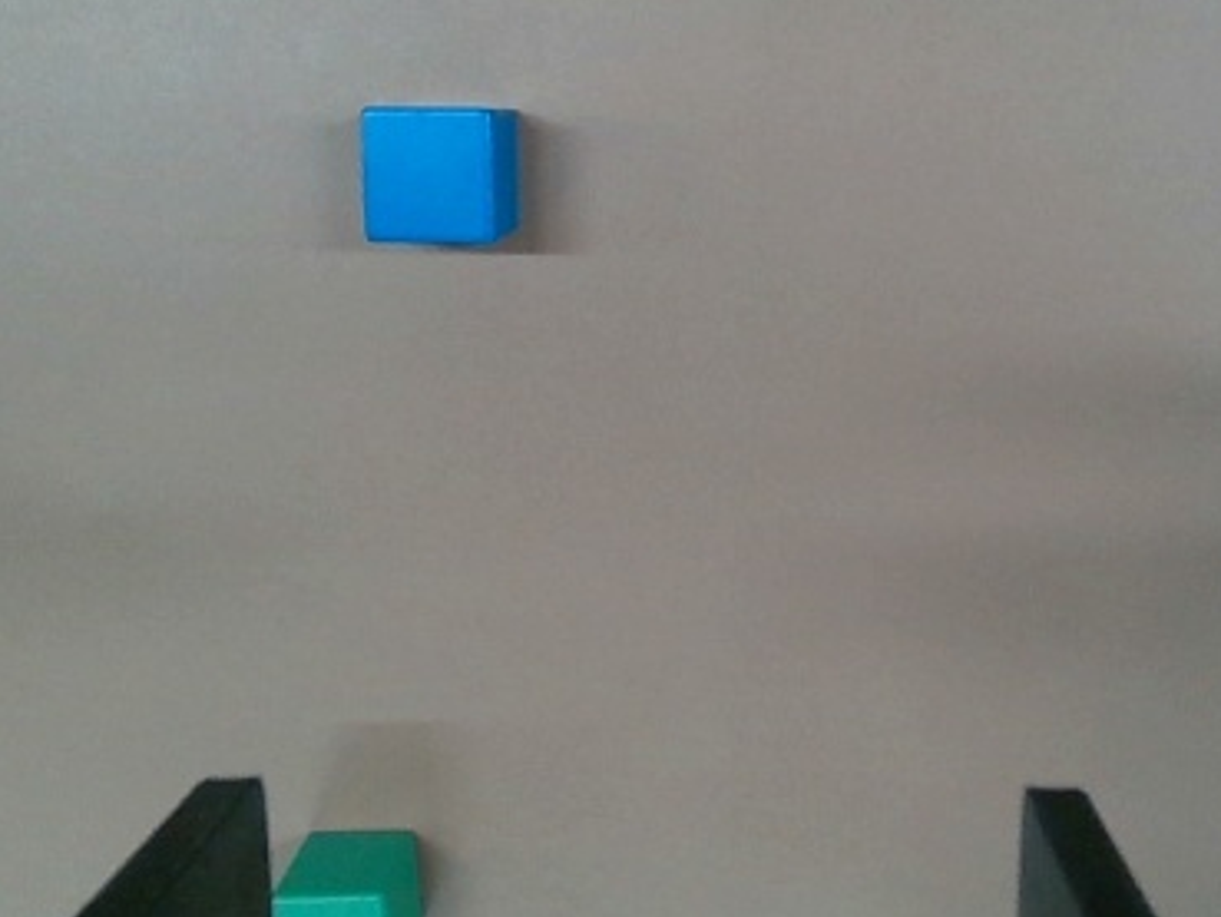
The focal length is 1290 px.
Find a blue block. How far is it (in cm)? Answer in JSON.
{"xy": [445, 163], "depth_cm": 47.4}
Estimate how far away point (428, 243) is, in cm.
48.1
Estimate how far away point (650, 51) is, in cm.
51.2
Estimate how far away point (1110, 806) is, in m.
0.578
